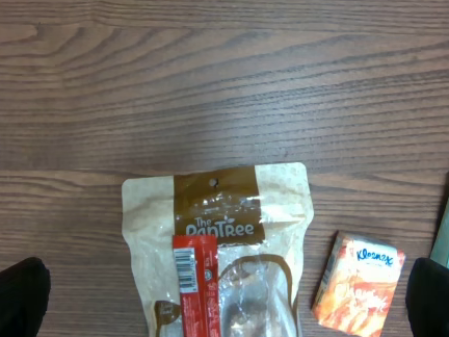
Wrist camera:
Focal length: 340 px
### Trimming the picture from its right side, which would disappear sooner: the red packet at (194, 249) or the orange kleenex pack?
The orange kleenex pack.

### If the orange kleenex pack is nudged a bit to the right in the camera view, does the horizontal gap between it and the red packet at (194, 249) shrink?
No.

